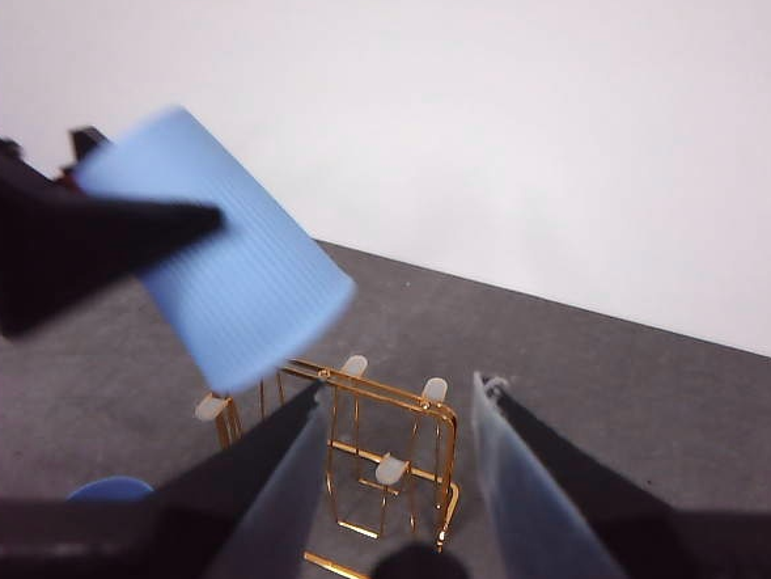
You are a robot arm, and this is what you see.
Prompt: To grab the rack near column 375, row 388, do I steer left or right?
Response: Left

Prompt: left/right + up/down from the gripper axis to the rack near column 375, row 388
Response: Left by 0.028 meters, then down by 0.184 meters

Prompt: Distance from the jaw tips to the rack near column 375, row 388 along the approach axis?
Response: 0.300 meters

